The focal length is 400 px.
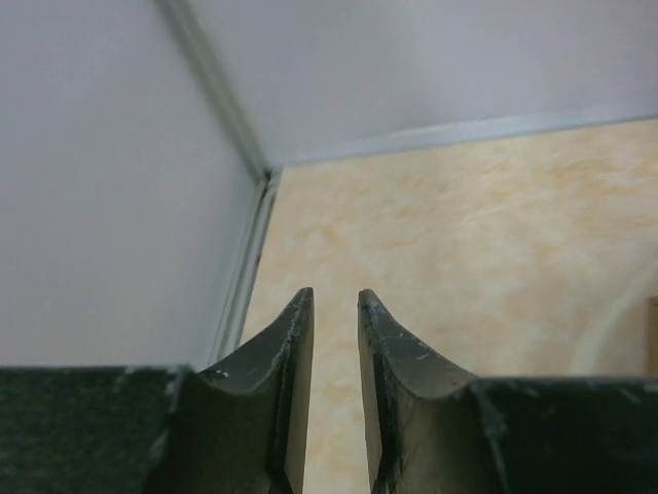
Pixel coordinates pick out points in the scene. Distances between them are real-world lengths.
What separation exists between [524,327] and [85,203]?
46.1cm

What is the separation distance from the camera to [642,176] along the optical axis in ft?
1.629

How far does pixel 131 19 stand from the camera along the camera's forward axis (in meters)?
0.462

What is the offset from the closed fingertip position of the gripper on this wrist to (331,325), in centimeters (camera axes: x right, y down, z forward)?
(-0.4, 7.4, 33.0)

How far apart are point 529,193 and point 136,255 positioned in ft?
1.605

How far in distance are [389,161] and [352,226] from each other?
0.455 feet

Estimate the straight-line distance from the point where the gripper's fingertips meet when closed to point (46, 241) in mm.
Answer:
319

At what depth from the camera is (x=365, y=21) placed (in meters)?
0.529

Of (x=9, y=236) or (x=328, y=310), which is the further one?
(x=328, y=310)

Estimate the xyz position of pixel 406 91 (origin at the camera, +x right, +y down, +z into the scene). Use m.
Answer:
(0.109, -0.235, 0.600)

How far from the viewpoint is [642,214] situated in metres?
0.465

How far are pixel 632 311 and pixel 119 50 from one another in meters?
0.613

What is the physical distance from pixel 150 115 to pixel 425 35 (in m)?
0.371

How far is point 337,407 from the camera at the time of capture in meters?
0.418

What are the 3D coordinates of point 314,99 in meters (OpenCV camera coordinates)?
(-0.031, -0.231, 0.625)

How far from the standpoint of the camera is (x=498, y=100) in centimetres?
59.8

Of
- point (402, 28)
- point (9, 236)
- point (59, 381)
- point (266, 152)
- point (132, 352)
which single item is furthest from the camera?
point (266, 152)

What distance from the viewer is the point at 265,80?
24.01 inches

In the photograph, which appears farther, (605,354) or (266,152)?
(266,152)

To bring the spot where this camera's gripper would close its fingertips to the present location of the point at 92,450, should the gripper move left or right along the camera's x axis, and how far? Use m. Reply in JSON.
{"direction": "left", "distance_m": 0.019}

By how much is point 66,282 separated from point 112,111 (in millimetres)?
190

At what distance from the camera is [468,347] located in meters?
0.422

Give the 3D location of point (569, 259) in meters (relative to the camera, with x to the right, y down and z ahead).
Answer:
(0.267, 0.014, 0.453)

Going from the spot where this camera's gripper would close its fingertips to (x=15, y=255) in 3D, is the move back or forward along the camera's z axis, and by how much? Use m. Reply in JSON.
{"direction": "forward", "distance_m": 0.171}

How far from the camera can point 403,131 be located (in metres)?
0.653

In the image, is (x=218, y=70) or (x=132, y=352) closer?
(x=132, y=352)

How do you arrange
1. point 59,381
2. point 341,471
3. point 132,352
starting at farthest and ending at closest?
point 132,352 → point 341,471 → point 59,381
